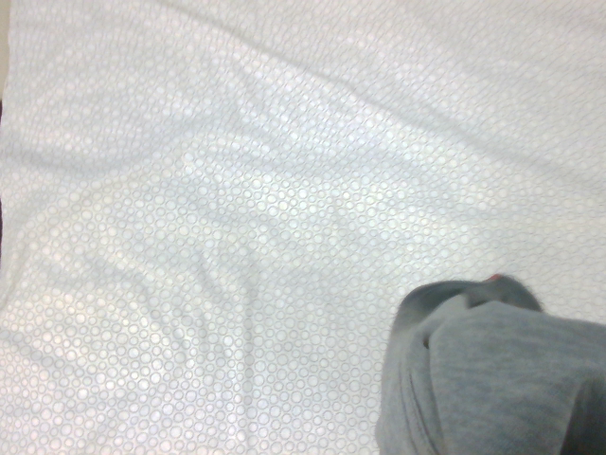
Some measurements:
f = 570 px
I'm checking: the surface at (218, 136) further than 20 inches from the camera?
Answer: Yes
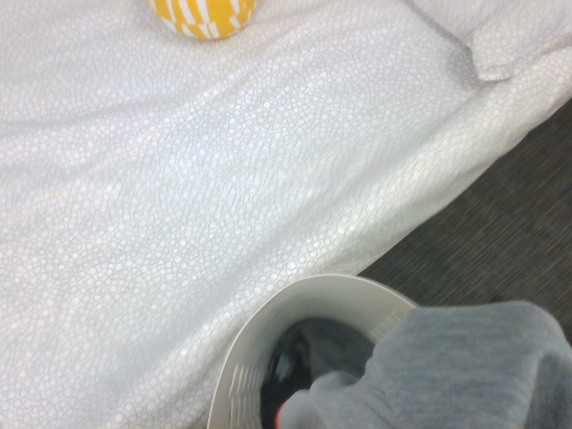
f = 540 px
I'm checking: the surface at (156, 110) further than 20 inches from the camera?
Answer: Yes
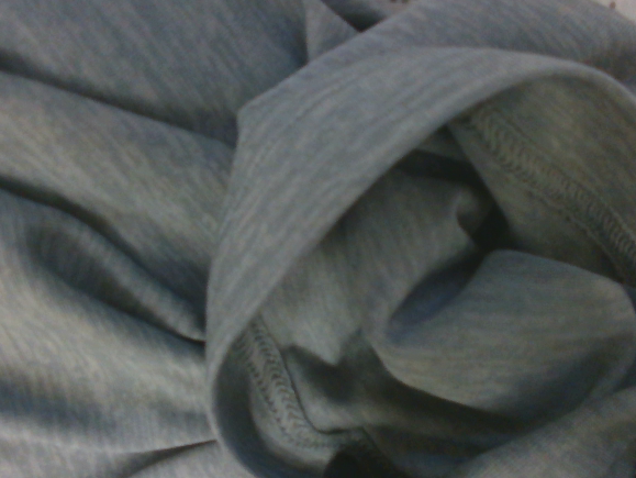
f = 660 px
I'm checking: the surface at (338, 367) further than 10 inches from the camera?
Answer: No
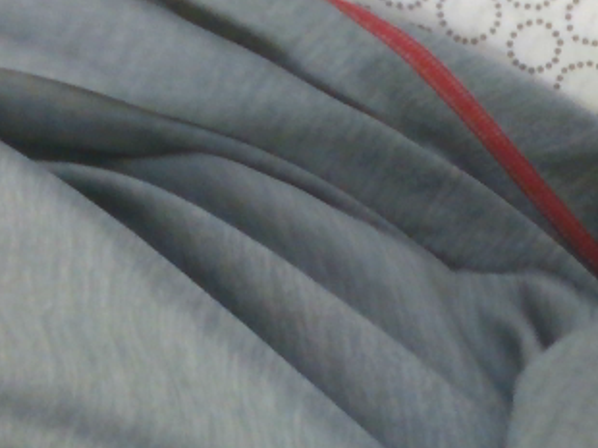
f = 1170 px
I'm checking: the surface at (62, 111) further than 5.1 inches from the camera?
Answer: Yes
